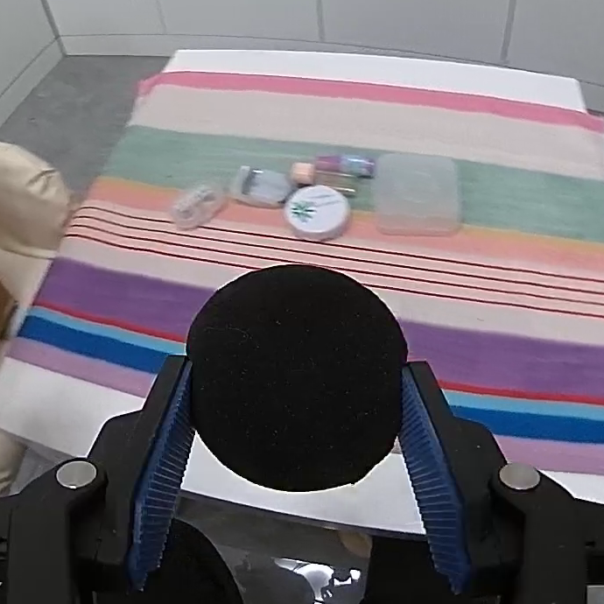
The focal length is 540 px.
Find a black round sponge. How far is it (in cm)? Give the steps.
Location: (295, 352)
Edge pixels: (297, 265), (297, 490)
Size in the image = 490 - 265 = 225 px
Real size ≈ 5.1 cm
Depth = focal length * real size / size in the image = 540 * 5.1 / 225 = 12.2 cm
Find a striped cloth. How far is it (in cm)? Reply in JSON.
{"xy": [518, 308], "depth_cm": 42.4}
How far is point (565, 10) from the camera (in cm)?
105.0
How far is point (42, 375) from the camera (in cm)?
42.8
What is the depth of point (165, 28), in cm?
145.7
